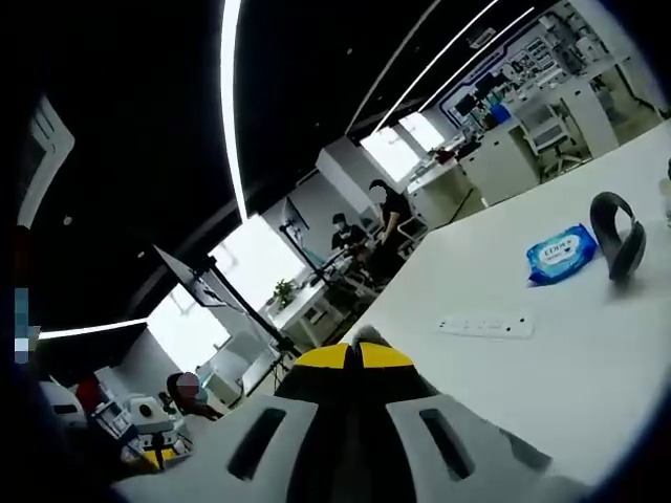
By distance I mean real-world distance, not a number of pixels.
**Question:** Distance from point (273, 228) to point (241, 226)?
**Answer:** 0.72 m.

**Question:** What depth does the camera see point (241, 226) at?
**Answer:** 4.48 m.

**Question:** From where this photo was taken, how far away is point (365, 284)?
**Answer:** 2.66 m.

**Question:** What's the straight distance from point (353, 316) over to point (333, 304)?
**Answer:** 0.32 m.

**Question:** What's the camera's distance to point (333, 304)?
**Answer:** 2.96 m.

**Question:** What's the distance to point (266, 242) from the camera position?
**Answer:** 4.59 m.

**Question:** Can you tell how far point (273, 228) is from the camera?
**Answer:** 4.71 m.

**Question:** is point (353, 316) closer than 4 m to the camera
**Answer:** Yes.

